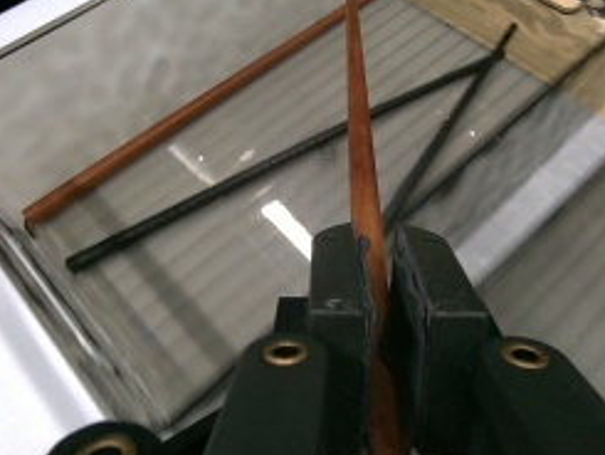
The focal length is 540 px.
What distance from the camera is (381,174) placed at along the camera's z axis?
25.1 cm

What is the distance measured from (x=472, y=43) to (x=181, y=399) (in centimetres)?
23.3

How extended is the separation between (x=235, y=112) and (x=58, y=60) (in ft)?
0.284

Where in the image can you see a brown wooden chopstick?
(359,154)

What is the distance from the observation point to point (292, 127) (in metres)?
0.269

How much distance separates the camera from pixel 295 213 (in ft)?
0.800

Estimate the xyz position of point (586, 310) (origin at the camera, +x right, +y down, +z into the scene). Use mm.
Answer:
(113, 33, 210)

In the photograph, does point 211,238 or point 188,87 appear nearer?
point 211,238

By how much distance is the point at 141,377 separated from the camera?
0.212 metres

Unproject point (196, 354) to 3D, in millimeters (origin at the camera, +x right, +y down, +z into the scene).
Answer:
(-42, 51, 215)

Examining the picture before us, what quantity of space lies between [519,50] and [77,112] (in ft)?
0.732

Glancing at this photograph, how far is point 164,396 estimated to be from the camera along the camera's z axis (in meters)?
0.208

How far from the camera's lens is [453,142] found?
0.258 metres

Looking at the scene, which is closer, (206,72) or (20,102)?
(20,102)

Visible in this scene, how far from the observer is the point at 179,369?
0.213m

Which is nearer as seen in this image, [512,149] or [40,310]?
[40,310]

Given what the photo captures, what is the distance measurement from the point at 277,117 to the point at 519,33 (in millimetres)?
137

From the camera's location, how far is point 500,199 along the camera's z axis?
0.785 feet
